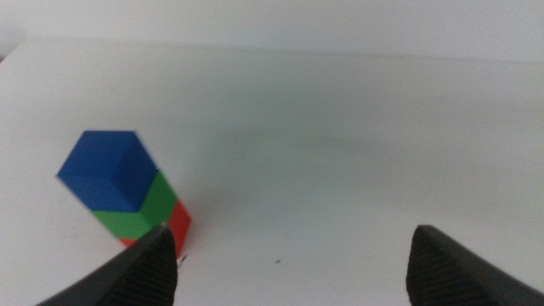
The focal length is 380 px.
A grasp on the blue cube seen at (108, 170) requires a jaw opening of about 7 centimetres.
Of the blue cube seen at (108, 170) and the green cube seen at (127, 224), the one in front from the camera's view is the blue cube.
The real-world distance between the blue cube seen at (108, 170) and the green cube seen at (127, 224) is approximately 7 centimetres.
